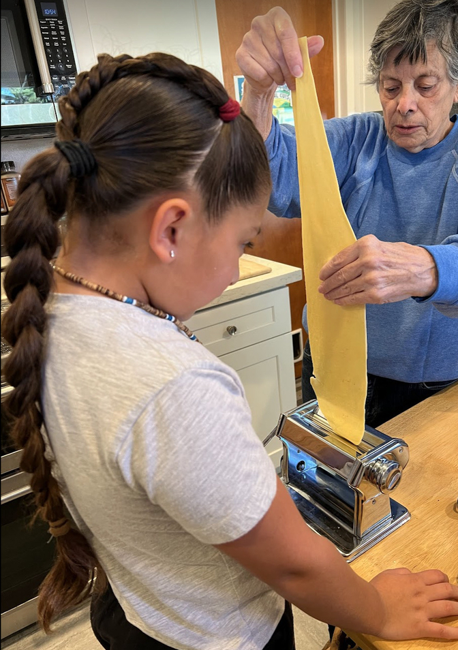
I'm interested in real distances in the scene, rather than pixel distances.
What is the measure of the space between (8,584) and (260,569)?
1.31m

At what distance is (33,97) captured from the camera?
42.8 inches

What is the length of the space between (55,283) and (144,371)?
5.9 inches

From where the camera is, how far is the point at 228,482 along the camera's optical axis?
361mm

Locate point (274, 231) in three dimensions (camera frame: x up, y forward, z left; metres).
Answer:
(0.45, 2.18, -0.22)

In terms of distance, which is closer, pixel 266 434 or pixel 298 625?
pixel 298 625

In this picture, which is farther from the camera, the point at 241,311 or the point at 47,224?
the point at 241,311

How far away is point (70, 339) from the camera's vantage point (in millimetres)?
397

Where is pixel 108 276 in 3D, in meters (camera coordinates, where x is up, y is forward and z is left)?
(0.05, 0.43, 0.11)

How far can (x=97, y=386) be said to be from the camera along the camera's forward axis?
37 cm

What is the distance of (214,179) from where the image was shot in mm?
426

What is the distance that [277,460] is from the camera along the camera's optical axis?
186 centimetres

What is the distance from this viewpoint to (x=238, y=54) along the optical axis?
697 millimetres

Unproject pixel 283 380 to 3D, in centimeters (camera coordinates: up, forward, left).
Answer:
(-21, 176, -21)

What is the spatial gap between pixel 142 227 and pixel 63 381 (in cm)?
16

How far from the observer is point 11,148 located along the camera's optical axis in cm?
153

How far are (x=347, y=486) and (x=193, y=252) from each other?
39 centimetres

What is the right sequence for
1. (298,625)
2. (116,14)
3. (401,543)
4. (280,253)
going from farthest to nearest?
(280,253) → (298,625) → (116,14) → (401,543)

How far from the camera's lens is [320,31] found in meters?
1.03

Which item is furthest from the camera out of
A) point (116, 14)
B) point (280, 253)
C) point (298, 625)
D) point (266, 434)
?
point (280, 253)

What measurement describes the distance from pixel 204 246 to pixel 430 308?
64 centimetres

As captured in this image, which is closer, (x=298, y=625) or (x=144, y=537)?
(x=144, y=537)

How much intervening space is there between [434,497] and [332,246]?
0.40 meters
